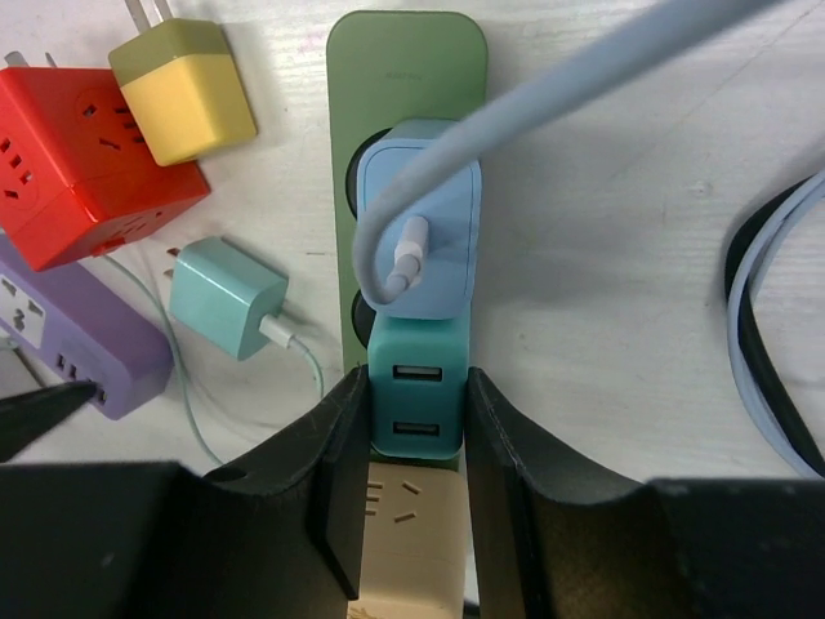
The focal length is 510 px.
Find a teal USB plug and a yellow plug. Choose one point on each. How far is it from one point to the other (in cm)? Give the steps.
Teal USB plug: at (417, 357), depth ≈ 12.7 cm
Yellow plug: at (175, 74), depth ≈ 18.4 cm
Offset across the image ≈ 13.3 cm
Depth offset = 18.4 − 12.7 = 5.7 cm
Straight-line distance = √(offset across the image² + depth offset²) = √(13.3² + 5.7²) = 14.5 cm
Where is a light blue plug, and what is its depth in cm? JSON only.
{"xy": [451, 209], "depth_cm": 11.6}
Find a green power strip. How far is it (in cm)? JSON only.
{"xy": [400, 65], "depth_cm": 14.1}
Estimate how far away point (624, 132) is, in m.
0.16
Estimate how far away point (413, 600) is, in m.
0.15
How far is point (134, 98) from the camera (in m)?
0.19
